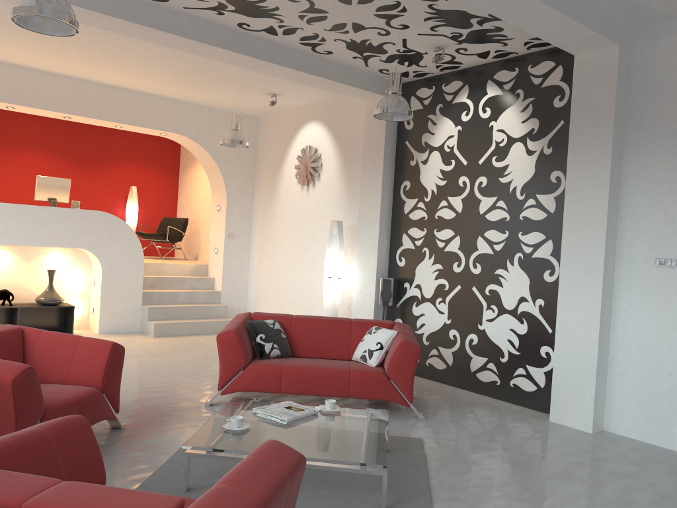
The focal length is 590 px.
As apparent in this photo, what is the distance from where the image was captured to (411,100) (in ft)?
23.2

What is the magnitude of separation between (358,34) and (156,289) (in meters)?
5.28

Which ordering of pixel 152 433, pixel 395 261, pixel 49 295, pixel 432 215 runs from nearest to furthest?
pixel 152 433 → pixel 432 215 → pixel 395 261 → pixel 49 295

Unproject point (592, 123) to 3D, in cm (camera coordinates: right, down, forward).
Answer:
(221, -114, 511)

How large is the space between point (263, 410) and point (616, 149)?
3.64 metres

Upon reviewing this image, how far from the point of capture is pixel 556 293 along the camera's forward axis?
5525mm

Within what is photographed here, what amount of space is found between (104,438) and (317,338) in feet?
7.15

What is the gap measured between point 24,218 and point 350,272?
169 inches

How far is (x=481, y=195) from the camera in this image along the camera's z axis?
623 centimetres

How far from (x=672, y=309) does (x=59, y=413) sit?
4584mm

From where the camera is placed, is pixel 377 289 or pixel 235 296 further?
pixel 235 296

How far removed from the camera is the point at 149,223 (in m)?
11.8

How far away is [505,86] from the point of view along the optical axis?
6.05 m

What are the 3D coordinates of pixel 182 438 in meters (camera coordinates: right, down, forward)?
(-1.13, 1.34, 4.27)

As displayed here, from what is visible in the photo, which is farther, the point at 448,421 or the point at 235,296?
the point at 235,296

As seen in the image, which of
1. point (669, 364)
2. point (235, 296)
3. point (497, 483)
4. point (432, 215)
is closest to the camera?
point (497, 483)

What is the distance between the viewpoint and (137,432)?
4.33 m

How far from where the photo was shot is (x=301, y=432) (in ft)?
12.0

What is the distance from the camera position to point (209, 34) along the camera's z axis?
5.60 m

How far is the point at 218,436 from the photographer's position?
3.49 metres

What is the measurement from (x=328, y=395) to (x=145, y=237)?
678cm

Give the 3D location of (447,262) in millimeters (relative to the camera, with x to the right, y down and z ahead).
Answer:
(1222, 92, 6546)

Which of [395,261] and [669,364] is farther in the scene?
[395,261]
